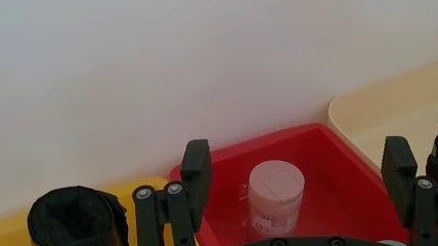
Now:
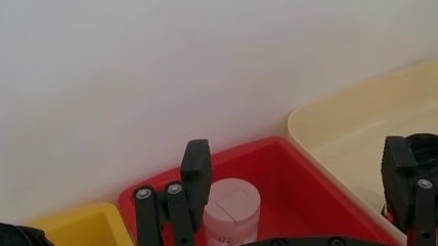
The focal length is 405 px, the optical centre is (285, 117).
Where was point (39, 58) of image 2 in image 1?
[110, 38]
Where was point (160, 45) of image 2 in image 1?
[216, 29]
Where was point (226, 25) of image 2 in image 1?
[278, 12]
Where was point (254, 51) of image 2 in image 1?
[302, 38]
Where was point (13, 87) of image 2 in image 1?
[86, 64]
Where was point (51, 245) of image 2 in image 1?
[124, 209]
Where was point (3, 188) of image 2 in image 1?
[70, 157]
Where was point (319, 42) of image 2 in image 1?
[364, 31]
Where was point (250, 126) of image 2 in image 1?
[293, 111]
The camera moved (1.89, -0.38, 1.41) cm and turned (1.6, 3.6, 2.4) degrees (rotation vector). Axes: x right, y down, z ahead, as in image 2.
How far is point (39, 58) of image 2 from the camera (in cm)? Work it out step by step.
Match in image 1: (110, 38)
Lens distortion: small
With the camera's turn undone = (110, 38) rotated by (-1.6, -3.6, -2.4) degrees = (77, 56)
Shift in x = 77 - 39 = 38 px
Pixels from centre = 77 - 285 = -208 px
Depth = (focal length * move right - pixels from centre * move ahead) / shift = (405 * 1.89 - (-208) * 1.41) / 38 = (765.45 - (-293.28)) / 38 = 1058.73 / 38 = 27.9 cm
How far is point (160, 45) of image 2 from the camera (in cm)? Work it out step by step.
Match in image 1: (216, 29)
Lens distortion: small
With the camera's turn undone = (216, 29) rotated by (-1.6, -3.6, -2.4) degrees = (187, 43)
Shift in x = 187 - 160 = 27 px
Pixels from centre = 187 - 285 = -98 px
Depth = (focal length * move right - pixels from centre * move ahead) / shift = (405 * 1.89 - (-98) * 1.41) / 27 = (765.45 - (-138.18)) / 27 = 903.63 / 27 = 33.5 cm
